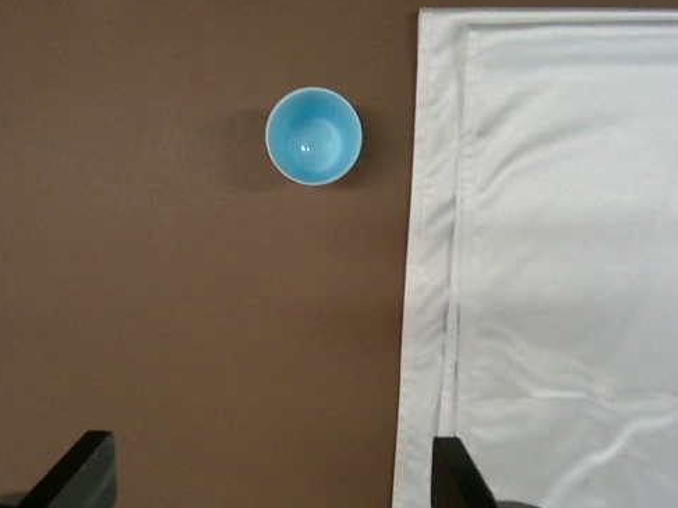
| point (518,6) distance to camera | 0.503 m |
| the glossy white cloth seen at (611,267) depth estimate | 0.532 m |
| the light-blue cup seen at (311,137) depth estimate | 0.503 m |
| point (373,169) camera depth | 0.515 m |
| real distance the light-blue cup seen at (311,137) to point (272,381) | 0.240 m |
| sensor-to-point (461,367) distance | 0.537 m |
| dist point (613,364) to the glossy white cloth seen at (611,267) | 0.097 m |
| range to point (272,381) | 0.533 m |
